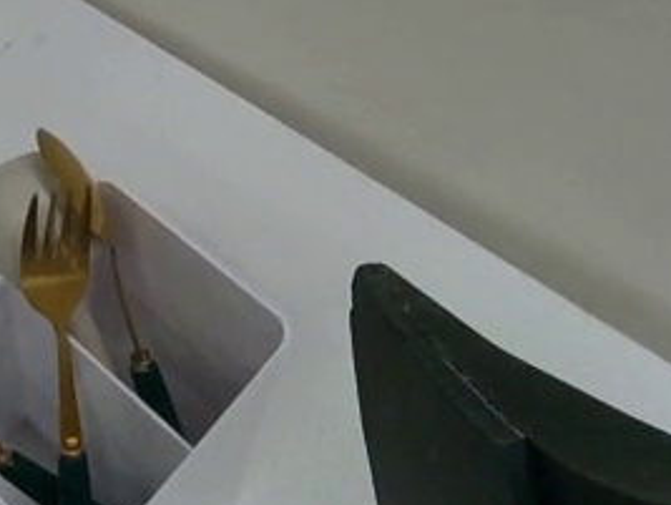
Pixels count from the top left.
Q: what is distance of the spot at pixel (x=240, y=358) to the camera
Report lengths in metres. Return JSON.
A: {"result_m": 0.360}
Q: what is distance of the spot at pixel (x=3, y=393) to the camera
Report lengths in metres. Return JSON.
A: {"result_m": 0.386}
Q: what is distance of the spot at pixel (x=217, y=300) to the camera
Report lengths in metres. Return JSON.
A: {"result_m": 0.350}
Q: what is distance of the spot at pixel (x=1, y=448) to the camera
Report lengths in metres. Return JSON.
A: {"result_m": 0.359}
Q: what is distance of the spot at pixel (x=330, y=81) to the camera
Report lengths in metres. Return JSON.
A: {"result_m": 0.540}
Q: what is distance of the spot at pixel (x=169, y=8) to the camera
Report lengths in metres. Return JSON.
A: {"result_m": 0.572}
